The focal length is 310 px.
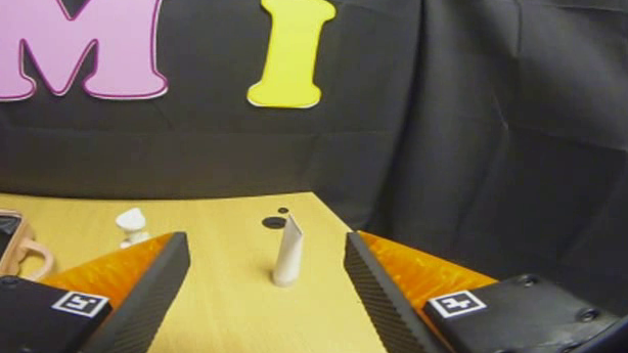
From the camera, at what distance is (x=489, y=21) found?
54.3 centimetres

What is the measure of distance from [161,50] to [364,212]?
718mm

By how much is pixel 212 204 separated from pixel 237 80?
0.979 ft

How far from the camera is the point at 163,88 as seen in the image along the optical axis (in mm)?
461

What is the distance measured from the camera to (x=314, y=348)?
0.33 m

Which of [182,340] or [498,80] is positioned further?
[498,80]

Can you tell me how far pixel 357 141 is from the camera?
0.73 m

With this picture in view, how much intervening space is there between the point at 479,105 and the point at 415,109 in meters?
0.18

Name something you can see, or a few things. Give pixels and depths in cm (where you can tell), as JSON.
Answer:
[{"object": "table", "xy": [221, 347], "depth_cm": 30.7}, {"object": "pump bottle", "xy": [131, 224]}, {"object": "tube", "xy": [287, 250], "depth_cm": 41.0}]

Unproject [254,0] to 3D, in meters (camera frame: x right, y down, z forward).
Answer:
(-0.092, -0.339, 0.443)

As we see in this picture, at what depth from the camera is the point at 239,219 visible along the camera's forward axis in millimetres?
603

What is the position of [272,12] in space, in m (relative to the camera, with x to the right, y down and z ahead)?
(-0.064, -0.324, 0.470)

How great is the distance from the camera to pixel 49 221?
443 mm

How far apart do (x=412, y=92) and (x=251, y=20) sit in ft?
1.51

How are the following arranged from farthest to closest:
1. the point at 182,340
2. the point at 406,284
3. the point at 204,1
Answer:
the point at 204,1, the point at 182,340, the point at 406,284

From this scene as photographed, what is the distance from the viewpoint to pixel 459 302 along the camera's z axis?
0.08 metres

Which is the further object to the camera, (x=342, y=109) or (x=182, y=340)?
(x=342, y=109)

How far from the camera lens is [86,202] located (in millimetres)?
540
